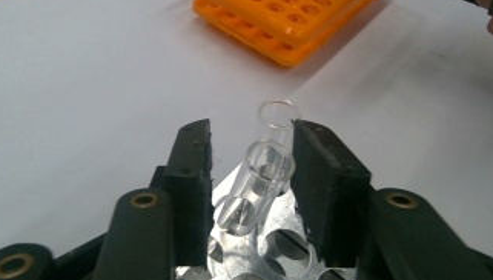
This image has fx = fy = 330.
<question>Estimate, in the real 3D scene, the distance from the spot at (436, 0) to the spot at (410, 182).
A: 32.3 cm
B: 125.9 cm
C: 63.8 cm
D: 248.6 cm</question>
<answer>A</answer>
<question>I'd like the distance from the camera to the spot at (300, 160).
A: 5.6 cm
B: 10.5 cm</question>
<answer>B</answer>
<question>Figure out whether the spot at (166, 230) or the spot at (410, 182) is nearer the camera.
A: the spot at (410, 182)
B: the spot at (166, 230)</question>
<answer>B</answer>
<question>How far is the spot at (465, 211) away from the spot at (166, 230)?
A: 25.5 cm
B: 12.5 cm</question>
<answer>A</answer>
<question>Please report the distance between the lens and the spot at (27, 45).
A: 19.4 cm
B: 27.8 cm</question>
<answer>B</answer>
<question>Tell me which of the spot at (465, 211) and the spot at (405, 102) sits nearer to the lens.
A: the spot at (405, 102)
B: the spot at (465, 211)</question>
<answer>B</answer>
